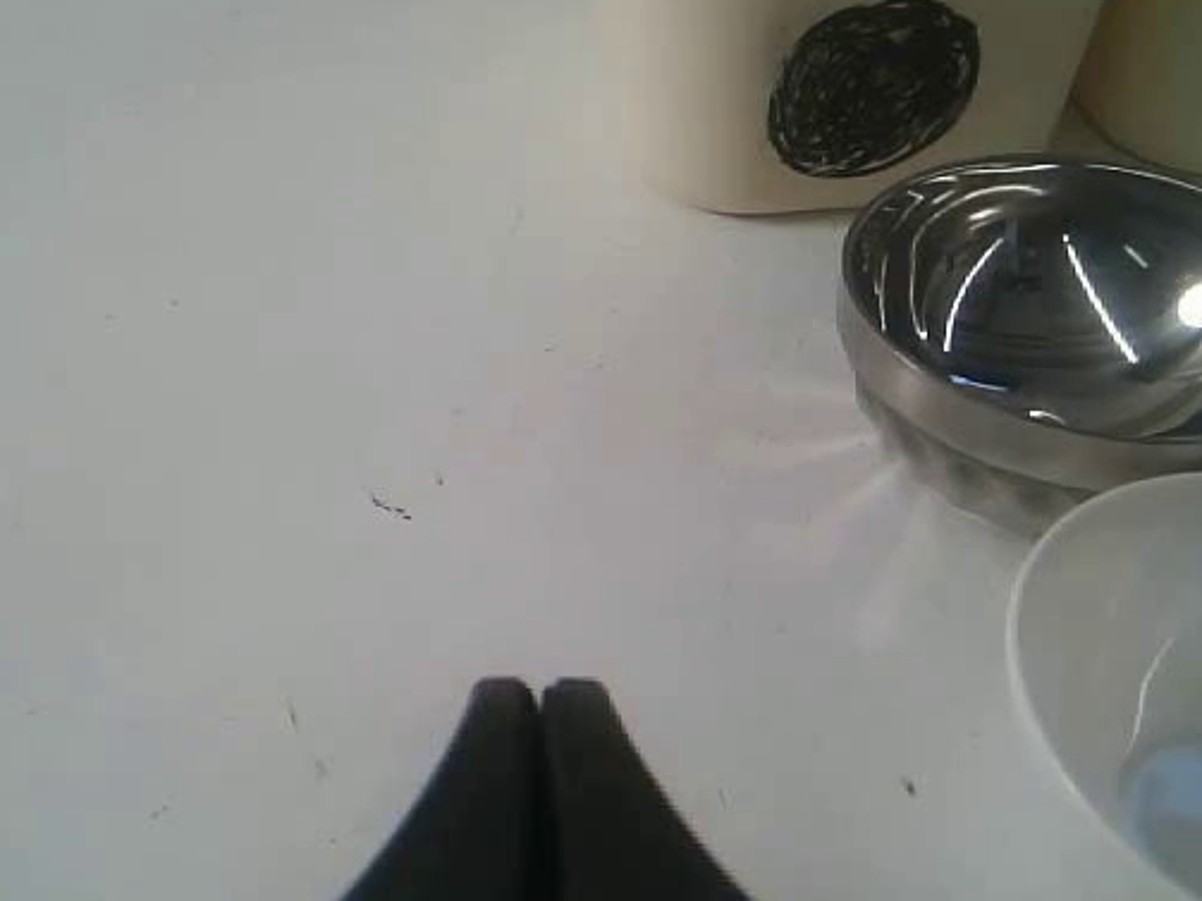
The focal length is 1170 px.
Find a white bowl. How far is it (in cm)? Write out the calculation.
Location: (1150, 613)
Endpoints: (1149, 481), (1149, 859)
Span in the image = 859 - 481 = 378 px
Real span ~ 7.1 cm
Distance = focal length * real span / span in the image = 1170 * 7.1 / 378 = 22.0 cm
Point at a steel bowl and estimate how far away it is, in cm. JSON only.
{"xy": [1064, 331], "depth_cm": 31.2}
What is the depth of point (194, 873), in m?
0.226
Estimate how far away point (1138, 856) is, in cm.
19.3
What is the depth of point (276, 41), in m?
0.531
